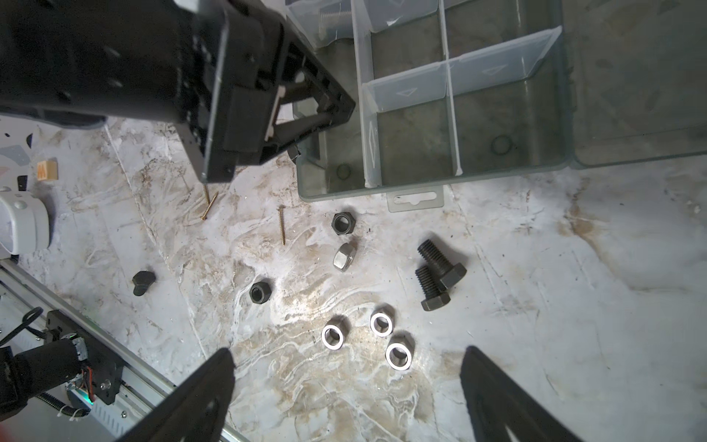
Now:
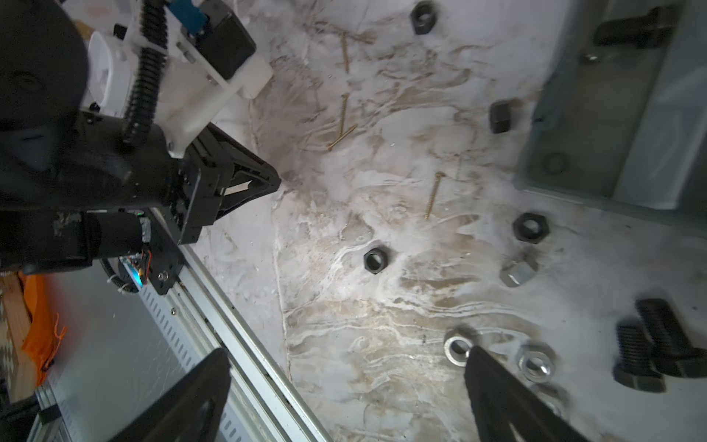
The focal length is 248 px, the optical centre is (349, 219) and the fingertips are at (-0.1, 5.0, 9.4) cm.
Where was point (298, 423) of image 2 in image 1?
out of view
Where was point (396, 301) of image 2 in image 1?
[286, 318]
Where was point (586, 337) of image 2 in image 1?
[406, 286]
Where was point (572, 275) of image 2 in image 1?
[382, 245]
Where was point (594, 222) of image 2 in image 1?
[380, 202]
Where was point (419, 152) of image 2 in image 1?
[264, 196]
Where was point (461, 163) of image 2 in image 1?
[291, 194]
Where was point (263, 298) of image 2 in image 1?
[193, 364]
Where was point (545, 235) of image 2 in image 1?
[354, 224]
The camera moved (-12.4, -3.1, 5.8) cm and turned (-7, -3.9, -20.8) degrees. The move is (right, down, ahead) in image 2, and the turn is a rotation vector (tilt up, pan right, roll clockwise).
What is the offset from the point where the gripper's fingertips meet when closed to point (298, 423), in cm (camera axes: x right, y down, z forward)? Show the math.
Match in image 1: out of view, so can't triangulate
Depth: about 28.1 cm
Right of the camera: about -5.8 cm
Down from the camera: about 21.7 cm
Offset = (right, down, depth) - fingertips = (-5.8, 21.7, 28.1) - (-0.1, 5.0, 9.4) = (-5.7, 16.7, 18.7) cm
Between the fingers? no
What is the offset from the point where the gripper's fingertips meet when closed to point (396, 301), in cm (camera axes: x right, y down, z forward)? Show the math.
Match in image 1: (286, 318)
Lens distortion: small
With the camera's turn undone = (286, 318) rotated by (7, 3.9, 20.8) degrees = (281, 260)
Disparity in x = 281 - 396 = -115 px
Pixels from centre = 281 - 349 = -68 px
Depth = (focal length * move right - pixels from centre * move ahead) / disparity = (248 * (-12.4) - (-68) * 5.8) / (-115) = (-3075.2 - (-394.4)) / (-115) = -2680.8 / (-115) = 23.3 cm
Right of the camera: about 4.5 cm
Down from the camera: about 7.2 cm
Offset = (right, down, depth) - fingertips = (4.5, 7.2, 23.3) - (-0.1, 5.0, 9.4) = (4.6, 2.2, 13.9) cm
Between the fingers? no
